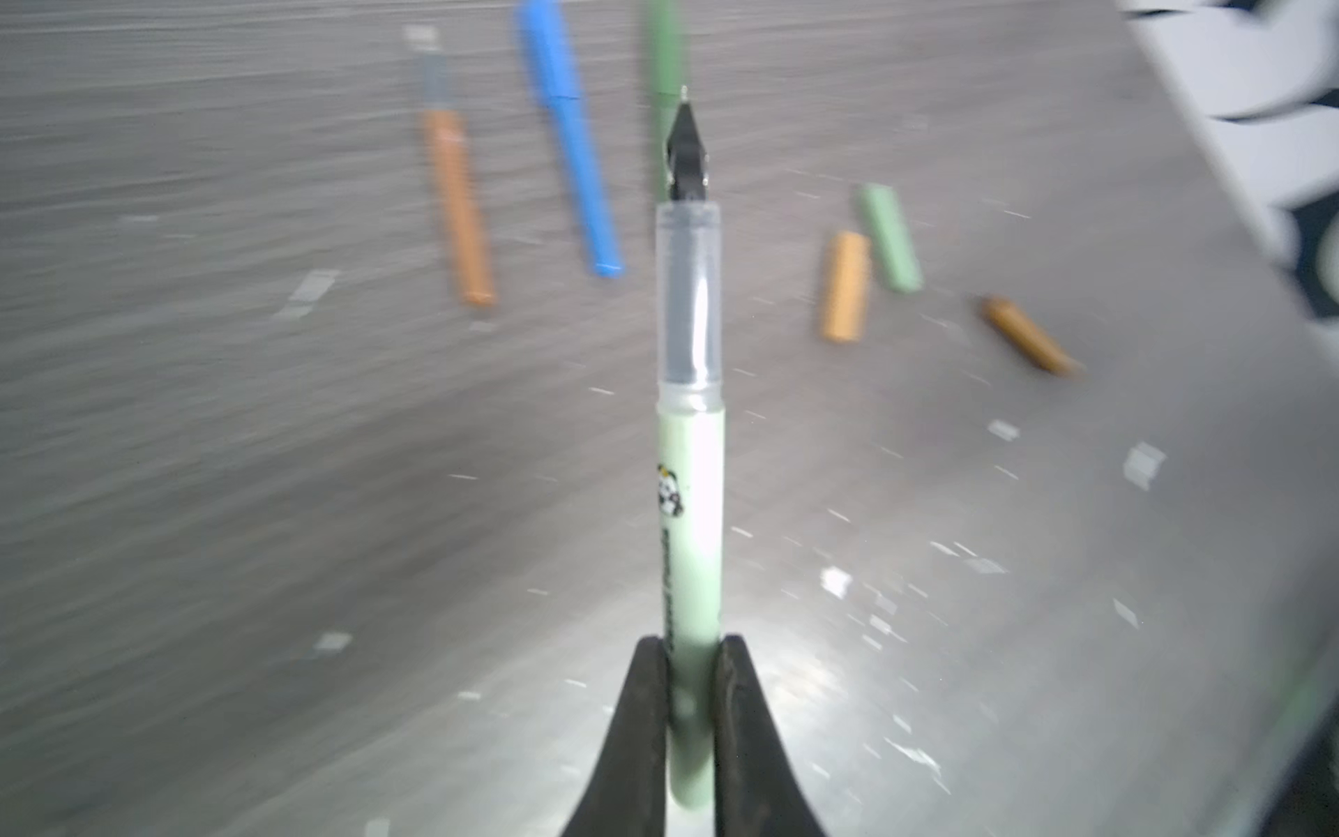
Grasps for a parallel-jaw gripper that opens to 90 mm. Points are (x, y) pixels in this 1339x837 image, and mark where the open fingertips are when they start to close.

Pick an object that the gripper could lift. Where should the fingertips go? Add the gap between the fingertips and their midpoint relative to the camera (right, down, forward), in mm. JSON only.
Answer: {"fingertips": [[862, 242], [907, 236]], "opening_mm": 33, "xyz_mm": [113, -85, 266]}

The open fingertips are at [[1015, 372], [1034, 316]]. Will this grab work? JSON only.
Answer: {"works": true}

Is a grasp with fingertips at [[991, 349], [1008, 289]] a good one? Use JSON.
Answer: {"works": true}

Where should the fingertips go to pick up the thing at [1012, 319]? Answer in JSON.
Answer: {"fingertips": [[1001, 363], [1045, 322]]}

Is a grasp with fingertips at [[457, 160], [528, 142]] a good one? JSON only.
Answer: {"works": false, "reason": "finger_hits_object"}

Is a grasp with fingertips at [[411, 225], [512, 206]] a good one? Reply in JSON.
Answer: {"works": true}

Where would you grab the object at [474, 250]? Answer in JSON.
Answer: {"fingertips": [[409, 218], [510, 209]]}

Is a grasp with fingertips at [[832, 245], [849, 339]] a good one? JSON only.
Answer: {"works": false, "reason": "too_narrow"}

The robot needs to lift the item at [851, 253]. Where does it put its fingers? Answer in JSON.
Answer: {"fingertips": [[804, 279], [875, 301]]}

